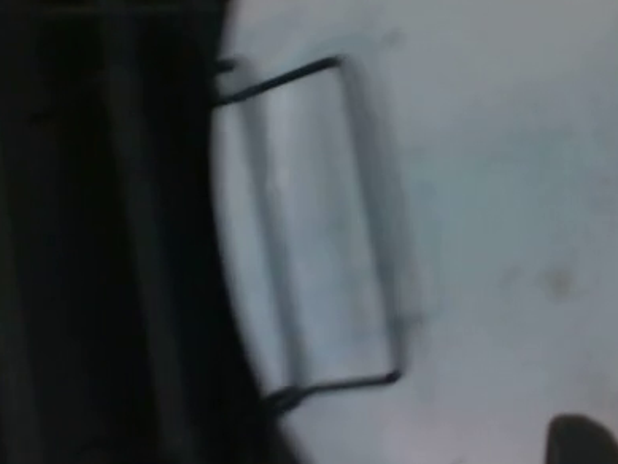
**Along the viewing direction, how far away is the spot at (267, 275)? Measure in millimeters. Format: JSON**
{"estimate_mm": 301}

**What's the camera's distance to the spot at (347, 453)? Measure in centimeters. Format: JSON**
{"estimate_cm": 27.8}

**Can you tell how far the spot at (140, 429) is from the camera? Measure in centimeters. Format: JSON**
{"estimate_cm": 31.1}

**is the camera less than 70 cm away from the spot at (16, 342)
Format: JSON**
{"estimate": true}

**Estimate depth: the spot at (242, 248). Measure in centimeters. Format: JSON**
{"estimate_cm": 30.3}

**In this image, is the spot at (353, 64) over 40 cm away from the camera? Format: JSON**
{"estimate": false}

